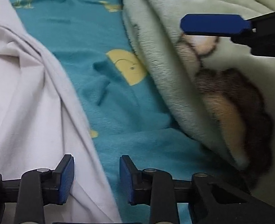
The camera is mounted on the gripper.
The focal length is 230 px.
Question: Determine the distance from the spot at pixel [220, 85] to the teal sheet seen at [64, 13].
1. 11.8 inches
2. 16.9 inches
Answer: 1. 11.8 inches

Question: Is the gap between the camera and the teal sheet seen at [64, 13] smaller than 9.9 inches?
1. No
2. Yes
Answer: 1. No

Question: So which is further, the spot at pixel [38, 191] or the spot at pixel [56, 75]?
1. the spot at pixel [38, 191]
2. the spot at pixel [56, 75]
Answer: 2. the spot at pixel [56, 75]

